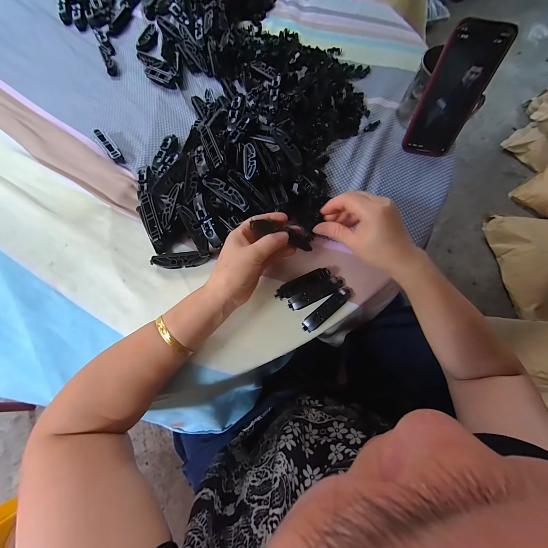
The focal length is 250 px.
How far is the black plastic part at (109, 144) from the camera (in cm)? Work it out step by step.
Edges: (94, 129), (124, 164)
Actual span across the line of sight ~ 7.5 cm
Apparent span = sqrt((124 - 94)**2 + (164 - 129)**2) = 46 px
Distance = focal length * actual span / apparent span = 250 * 7.5 / 46 = 40.8 cm
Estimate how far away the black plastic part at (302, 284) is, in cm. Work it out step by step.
Edges: (274, 296), (329, 271)
Actual span across the line of sight ~ 8.1 cm
Apparent span = sqrt((329 - 274)**2 + (296 - 271)**2) = 60 px
Distance = focal length * actual span / apparent span = 250 * 8.1 / 60 = 33.8 cm
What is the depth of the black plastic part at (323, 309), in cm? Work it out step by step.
Edges: (303, 330), (349, 289)
Actual span across the line of sight ~ 7.9 cm
Apparent span = sqrt((349 - 303)**2 + (330 - 289)**2) = 62 px
Distance = focal length * actual span / apparent span = 250 * 7.9 / 62 = 31.9 cm
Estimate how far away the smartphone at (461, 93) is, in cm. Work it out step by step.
Edges: (492, 20), (415, 154)
Actual span across the line of sight ~ 22.6 cm
Apparent span = sqrt((492 - 415)**2 + (154 - 20)**2) = 155 px
Distance = focal length * actual span / apparent span = 250 * 22.6 / 155 = 36.5 cm
